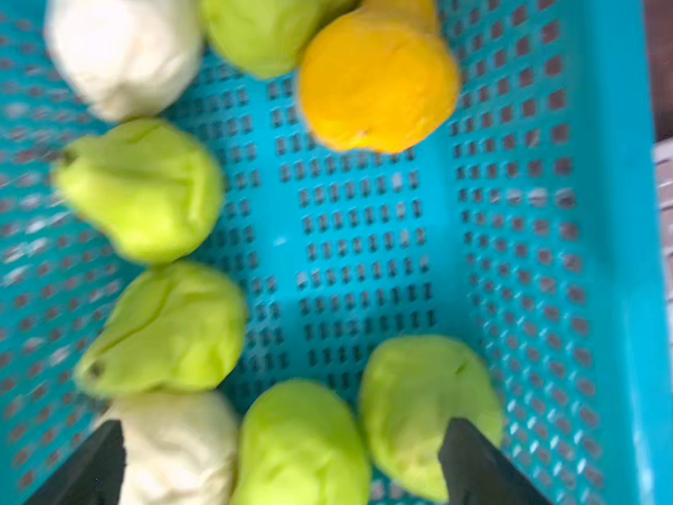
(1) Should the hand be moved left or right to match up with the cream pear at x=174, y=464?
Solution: left
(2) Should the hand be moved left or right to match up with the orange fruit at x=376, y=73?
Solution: right
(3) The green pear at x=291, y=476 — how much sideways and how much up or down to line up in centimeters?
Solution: 0.3 right, 9.3 down
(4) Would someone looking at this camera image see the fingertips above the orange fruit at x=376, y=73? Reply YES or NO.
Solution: NO
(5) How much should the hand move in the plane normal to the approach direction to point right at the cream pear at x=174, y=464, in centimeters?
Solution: 5.5 left, 10.2 down
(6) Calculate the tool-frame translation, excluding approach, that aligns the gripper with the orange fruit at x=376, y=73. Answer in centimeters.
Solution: 3.7 right, 6.3 up
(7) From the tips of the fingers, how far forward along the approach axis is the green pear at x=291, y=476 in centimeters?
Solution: 4.9
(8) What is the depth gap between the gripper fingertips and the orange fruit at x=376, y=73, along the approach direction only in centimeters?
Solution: 10.9
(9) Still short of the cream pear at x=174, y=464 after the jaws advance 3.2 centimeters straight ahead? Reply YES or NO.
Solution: YES
